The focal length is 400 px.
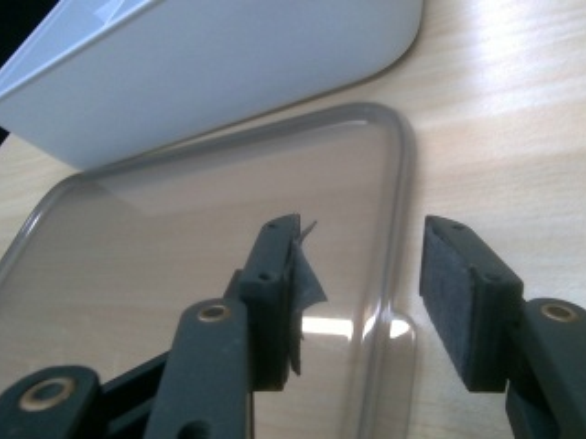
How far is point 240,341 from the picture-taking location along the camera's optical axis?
6.1cm

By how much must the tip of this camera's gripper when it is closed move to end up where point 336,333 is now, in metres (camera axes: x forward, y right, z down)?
(0.037, -0.002, 0.036)

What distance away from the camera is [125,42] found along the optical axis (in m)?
0.21

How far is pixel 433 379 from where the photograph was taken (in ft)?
0.39

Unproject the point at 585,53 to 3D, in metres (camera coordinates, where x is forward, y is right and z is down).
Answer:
(0.134, 0.105, -0.060)

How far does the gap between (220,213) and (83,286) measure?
12.3 centimetres

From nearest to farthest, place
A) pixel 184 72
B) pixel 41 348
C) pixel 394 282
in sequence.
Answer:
pixel 394 282, pixel 184 72, pixel 41 348

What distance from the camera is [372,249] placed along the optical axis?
0.514ft

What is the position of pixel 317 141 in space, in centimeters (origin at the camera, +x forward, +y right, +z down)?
(20.8, 1.3, -4.1)

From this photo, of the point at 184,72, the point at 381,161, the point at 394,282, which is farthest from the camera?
the point at 184,72

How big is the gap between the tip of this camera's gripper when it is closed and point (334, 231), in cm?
6.2

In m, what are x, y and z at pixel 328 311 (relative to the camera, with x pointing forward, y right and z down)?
(0.155, 0.014, 0.036)

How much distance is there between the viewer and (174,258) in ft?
0.74

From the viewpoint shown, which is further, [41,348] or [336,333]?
[41,348]

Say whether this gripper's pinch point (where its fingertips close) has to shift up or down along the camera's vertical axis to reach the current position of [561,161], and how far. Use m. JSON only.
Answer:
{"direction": "up", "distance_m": 0.025}

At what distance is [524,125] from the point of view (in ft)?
0.45

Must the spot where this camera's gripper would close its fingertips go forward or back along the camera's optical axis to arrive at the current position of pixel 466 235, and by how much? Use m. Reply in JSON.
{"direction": "back", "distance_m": 0.025}

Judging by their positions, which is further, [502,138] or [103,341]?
[103,341]

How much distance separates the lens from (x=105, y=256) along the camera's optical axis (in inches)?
10.83

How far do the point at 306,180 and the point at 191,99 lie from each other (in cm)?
9.5

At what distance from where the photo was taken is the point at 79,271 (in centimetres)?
28.8

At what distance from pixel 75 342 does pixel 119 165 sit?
0.14 m

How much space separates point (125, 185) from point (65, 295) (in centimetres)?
8.6

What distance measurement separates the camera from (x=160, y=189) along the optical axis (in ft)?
0.89

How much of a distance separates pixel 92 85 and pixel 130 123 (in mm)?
35

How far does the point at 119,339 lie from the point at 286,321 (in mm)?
179

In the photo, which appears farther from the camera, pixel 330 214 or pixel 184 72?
pixel 184 72
